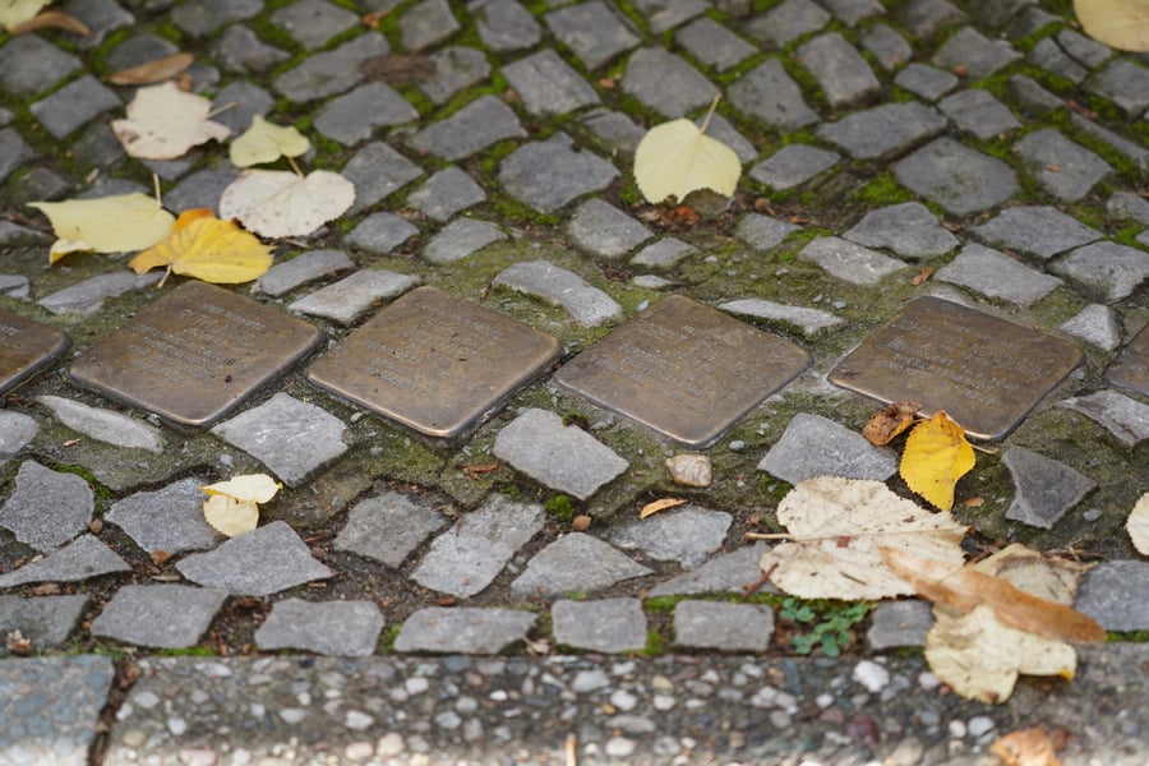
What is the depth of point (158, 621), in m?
2.039
